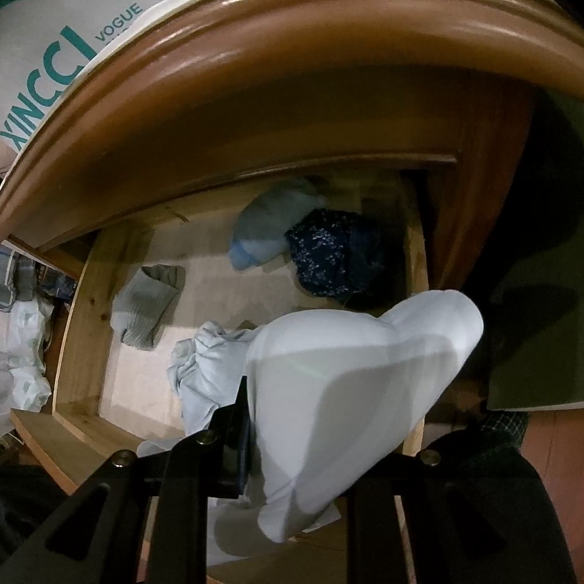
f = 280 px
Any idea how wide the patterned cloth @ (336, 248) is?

7.0 cm

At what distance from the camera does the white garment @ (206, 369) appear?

20.8 cm

